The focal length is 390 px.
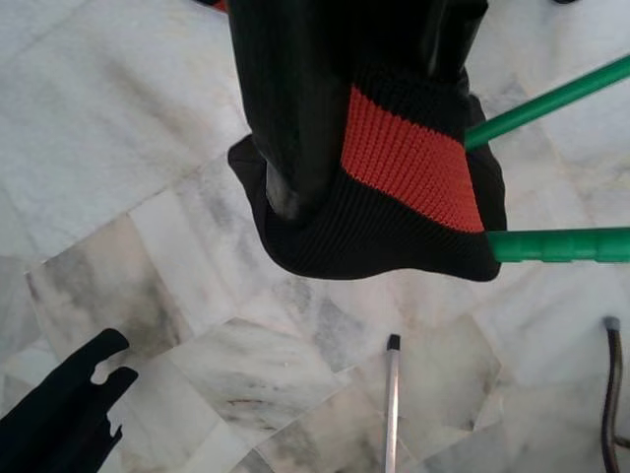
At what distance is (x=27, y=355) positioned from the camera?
0.94m

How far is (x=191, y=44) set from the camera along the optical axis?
68.0 centimetres

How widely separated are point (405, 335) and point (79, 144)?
763 mm

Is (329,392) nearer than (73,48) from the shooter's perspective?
No

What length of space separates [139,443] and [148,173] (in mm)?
726

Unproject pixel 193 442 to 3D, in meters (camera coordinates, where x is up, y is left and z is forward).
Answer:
(-0.518, 0.313, 1.016)

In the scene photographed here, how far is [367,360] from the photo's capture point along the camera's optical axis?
0.89 meters

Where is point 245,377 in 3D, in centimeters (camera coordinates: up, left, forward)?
(-31.6, 16.0, 92.3)

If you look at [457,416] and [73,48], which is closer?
[73,48]

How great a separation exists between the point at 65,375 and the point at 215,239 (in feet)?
1.15

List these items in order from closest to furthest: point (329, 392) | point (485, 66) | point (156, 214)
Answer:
point (485, 66) → point (156, 214) → point (329, 392)

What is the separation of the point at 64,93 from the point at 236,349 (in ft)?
2.01

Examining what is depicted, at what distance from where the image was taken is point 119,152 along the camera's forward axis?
2.455 ft

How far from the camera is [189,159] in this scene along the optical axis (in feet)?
2.45

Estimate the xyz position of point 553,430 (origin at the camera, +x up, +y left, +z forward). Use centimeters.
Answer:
(-44.8, -57.5, 93.4)

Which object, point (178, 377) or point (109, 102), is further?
point (178, 377)

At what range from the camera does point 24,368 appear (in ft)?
3.12

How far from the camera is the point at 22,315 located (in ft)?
2.94

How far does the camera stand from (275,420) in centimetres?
96.8

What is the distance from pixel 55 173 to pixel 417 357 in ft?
2.77

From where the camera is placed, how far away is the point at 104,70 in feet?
2.29

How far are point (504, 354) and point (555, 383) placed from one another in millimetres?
150

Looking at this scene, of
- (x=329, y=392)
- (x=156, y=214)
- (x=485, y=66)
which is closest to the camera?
(x=485, y=66)
